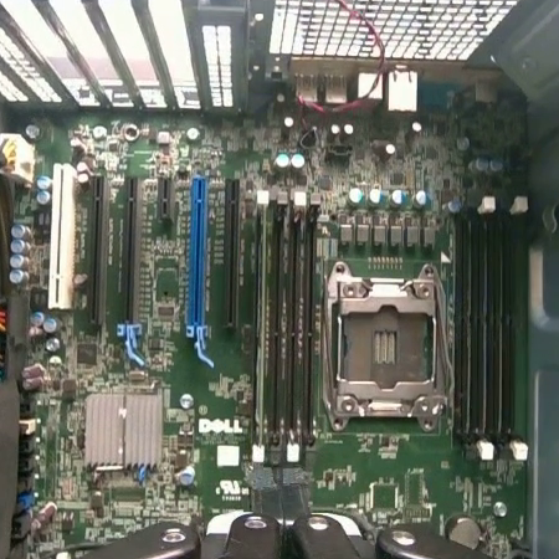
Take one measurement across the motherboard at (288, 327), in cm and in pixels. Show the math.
Actual span ≈ 30.6 cm
Endpoints: (30, 330), (524, 325)
Apparent span = sqrt((524 - 30)^2 + (330 - 325)^2) = 494 px
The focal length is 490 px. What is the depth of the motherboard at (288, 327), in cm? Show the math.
Distance from the camera = focal length * actual span / apparent span = 490 * 30.6 / 494 = 30.4 cm
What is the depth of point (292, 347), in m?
0.303
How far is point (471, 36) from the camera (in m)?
0.253
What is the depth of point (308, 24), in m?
0.246
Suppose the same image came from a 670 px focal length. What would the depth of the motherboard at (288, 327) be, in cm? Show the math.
Distance from the camera = focal length * actual span / apparent span = 670 * 30.6 / 494 = 41.5 cm
